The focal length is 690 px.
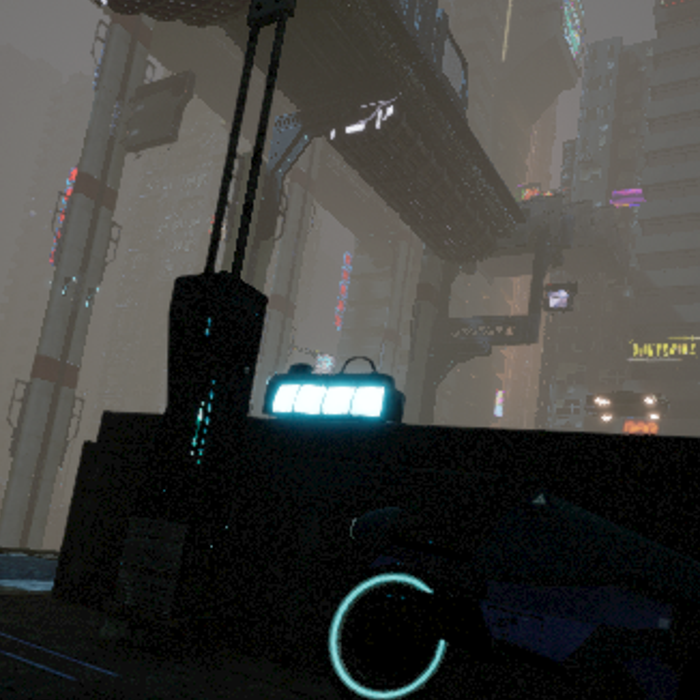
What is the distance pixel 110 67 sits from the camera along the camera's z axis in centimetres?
3470

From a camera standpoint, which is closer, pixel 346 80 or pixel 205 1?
pixel 205 1

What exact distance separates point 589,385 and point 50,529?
54958mm

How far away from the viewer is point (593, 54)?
6740cm

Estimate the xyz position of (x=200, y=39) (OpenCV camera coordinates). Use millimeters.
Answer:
(-9105, -18385, 43416)

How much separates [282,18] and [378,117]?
822 inches

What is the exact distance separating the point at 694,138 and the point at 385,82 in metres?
42.5

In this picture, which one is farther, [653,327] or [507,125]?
[507,125]

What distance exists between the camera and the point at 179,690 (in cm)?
392

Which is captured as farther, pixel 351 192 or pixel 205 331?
pixel 351 192

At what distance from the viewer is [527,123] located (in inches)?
3294

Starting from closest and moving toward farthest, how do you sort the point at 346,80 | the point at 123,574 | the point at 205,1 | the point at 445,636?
1. the point at 445,636
2. the point at 123,574
3. the point at 205,1
4. the point at 346,80

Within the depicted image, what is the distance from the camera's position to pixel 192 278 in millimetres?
5730

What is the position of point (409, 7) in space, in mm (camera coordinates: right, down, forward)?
(1965, -11643, 25330)

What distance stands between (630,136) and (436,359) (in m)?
37.3

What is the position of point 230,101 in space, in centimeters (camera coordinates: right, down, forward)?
(-829, -1667, 4898)

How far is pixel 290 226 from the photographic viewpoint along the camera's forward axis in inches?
1851

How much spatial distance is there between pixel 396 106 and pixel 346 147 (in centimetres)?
239

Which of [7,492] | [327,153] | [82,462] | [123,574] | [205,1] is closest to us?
[123,574]

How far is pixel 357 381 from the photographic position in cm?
575

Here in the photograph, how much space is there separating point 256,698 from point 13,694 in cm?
141

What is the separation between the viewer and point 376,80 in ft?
84.1

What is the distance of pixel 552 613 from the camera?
146 inches
